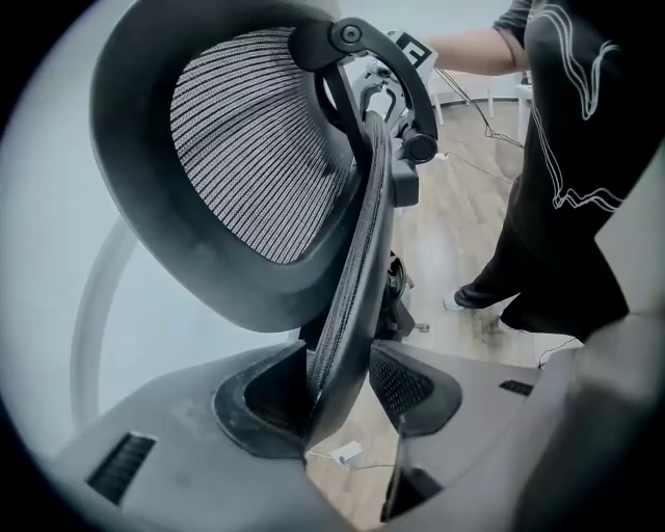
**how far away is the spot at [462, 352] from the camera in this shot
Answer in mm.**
About 649 mm from the camera.

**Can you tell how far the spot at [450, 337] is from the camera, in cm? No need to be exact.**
Roughly 72 cm.

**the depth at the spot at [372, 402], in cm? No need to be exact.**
Its depth is about 75 cm.

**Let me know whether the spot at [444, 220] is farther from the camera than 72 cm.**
yes

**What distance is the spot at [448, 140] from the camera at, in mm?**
The depth is 1382 mm.

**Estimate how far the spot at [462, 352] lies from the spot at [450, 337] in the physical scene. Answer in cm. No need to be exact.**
Somewhere around 11 cm.

